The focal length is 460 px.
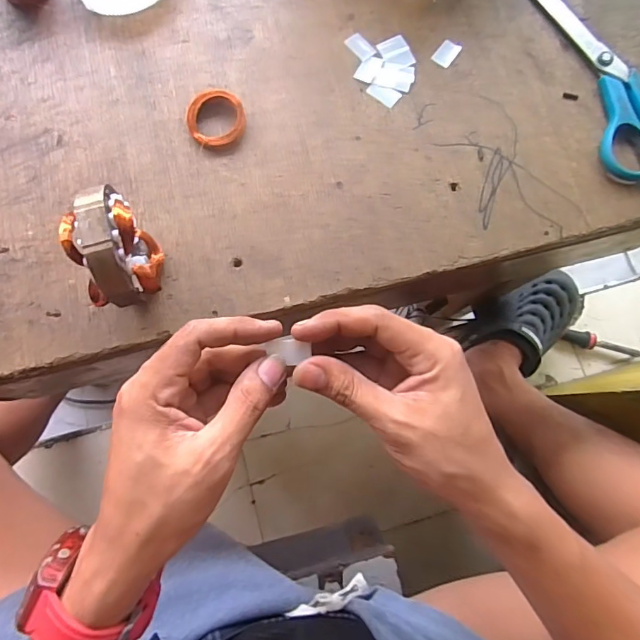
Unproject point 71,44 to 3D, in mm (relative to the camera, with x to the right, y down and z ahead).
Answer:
(-202, -224, 350)

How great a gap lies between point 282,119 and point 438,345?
0.216 meters

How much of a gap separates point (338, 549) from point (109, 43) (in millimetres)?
540

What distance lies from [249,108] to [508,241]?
223 mm

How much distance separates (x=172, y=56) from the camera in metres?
0.354

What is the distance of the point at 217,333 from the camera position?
0.825 ft

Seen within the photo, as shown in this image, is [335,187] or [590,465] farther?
[590,465]

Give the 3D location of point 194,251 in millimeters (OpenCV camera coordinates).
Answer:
(-92, -51, 331)

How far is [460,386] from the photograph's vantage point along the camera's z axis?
26.0cm

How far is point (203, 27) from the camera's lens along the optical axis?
36.1cm

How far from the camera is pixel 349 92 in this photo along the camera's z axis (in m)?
0.360

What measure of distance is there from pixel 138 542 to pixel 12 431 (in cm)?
45.5

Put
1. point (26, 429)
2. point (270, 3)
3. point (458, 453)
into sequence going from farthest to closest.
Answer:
point (26, 429), point (270, 3), point (458, 453)

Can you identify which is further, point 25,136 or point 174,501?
point 25,136

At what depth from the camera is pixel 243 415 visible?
246 millimetres

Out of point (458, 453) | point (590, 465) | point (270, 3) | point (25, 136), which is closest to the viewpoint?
point (458, 453)

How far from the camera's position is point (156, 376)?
0.243 m

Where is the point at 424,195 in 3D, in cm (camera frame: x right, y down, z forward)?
(7.9, -9.7, 35.1)

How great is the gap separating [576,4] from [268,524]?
0.771 metres

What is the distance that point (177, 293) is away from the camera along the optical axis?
32.4 centimetres

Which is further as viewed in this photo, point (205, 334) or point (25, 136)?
point (25, 136)

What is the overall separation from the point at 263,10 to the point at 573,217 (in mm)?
301

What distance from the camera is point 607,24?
0.388 m
